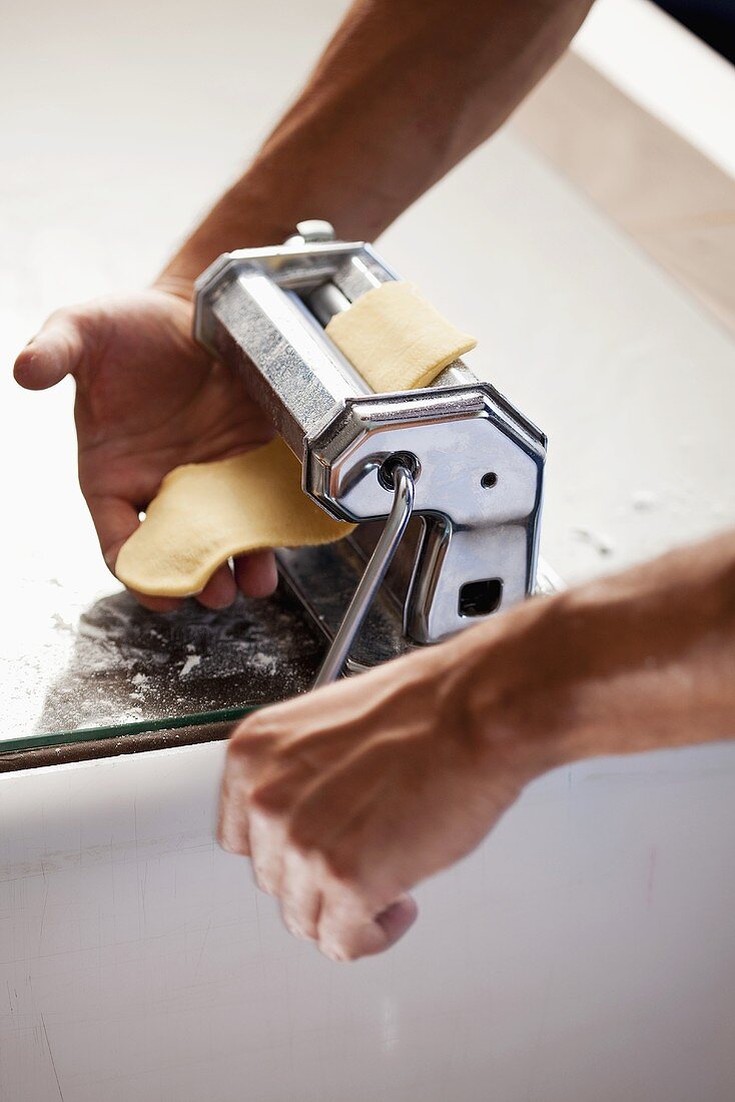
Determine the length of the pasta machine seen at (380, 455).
about 21.0 centimeters
